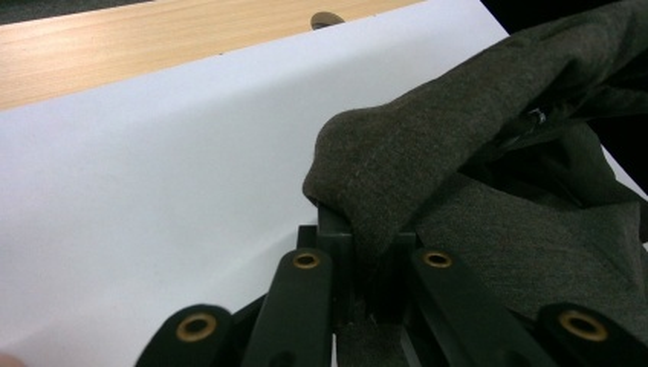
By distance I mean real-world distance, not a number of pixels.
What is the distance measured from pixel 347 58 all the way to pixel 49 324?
0.337 metres

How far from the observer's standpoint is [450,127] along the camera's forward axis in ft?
0.291

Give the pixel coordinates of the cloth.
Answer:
(427, 153)

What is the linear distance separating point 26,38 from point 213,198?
220 millimetres

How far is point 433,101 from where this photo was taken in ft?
0.316

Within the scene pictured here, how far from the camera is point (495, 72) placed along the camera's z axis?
0.316 ft

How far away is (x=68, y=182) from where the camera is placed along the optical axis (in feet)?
0.760

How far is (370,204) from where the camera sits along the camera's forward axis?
8.6 cm

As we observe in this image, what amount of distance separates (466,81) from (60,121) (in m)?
0.282

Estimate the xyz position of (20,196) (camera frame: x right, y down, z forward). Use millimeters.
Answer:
(-202, 9, 220)

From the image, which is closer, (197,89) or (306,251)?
(306,251)

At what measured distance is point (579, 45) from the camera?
0.321 ft

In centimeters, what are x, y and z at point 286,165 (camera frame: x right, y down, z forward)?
(-3.1, -1.5, 29.0)

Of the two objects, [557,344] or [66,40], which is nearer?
[557,344]

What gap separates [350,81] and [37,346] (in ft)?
1.066

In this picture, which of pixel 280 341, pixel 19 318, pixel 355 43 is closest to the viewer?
pixel 280 341

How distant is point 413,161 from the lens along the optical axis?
0.285ft

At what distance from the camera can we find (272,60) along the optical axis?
33.0 centimetres
